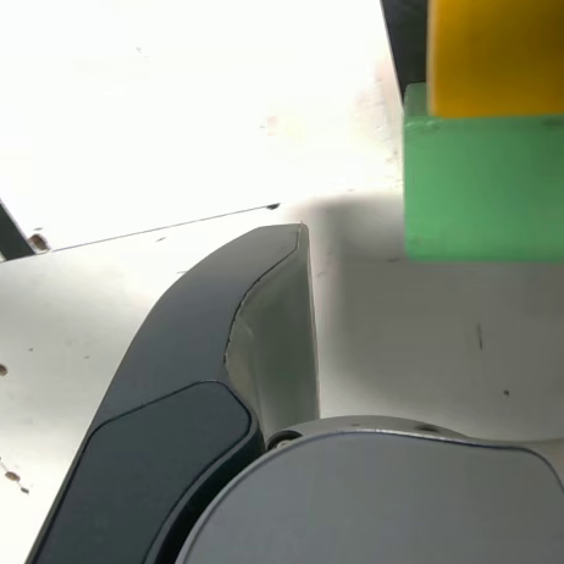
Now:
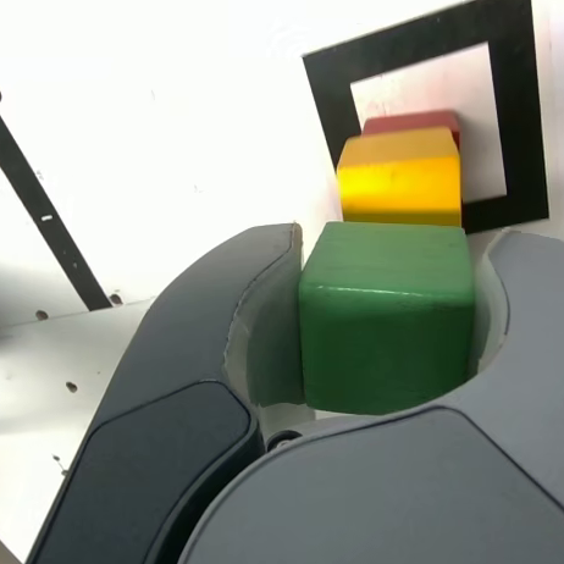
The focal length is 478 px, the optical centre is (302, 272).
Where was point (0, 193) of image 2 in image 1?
out of view
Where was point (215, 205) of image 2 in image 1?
[171, 78]
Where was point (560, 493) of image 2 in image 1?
on the gripper
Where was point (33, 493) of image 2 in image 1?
out of view
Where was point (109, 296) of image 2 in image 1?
[29, 237]
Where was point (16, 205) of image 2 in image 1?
out of view
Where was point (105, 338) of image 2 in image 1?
[32, 301]
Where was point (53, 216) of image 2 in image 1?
out of view
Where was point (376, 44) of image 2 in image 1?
out of view
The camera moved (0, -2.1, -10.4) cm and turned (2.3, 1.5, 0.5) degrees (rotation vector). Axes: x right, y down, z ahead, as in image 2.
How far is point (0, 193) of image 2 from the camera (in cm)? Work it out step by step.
Match in image 1: out of view, so can't triangulate
Estimated depth ~ 28.7 cm
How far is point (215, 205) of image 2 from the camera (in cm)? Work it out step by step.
Match in image 1: (171, 78)
Lens distortion: small
With the camera's turn undone = (171, 78) rotated by (-2.3, -1.5, -0.5) degrees = (158, 100)
Parallax in y = 100 - 205 = -105 px
Pixels from centre = 100 - 272 = -172 px
Depth = (focal length * move down - pixels from centre * move ahead) / parallax = (478 * (-2.1) - (-172) * (-10.4)) / (-105) = (-1003.8 - 1788.8) / (-105) = -2792.6 / (-105) = 26.6 cm
